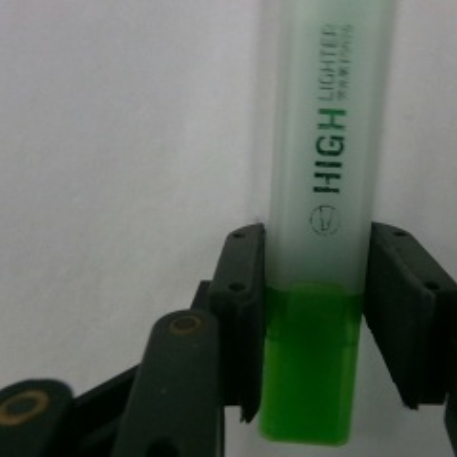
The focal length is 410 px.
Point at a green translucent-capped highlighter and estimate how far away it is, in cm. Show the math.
Pixel: (336, 31)
Endpoints: (271, 216), (370, 223)
Apparent size = sqrt((370 - 271)**2 + (223 - 216)**2) = 99 px
Actual size ~ 2.0 cm
Distance from the camera = focal length * actual size / apparent size = 410 * 2.0 / 99 = 8.3 cm
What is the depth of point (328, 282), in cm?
8.4
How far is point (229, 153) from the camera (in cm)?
10.7
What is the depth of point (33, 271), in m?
0.113
